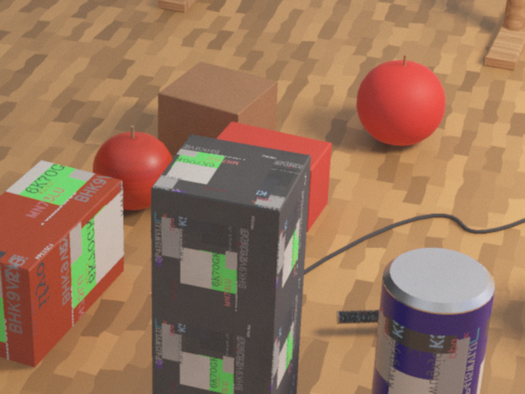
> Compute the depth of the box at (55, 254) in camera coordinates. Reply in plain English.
91.2 centimeters, roughly.
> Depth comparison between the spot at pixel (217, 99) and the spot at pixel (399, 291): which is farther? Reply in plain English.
The spot at pixel (217, 99) is further.
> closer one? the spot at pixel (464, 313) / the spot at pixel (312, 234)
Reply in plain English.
Looks like the spot at pixel (464, 313).
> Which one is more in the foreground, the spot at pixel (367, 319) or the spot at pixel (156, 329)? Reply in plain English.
The spot at pixel (156, 329) is closest.
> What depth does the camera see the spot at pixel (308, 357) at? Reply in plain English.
I'd say 94.3 centimeters.
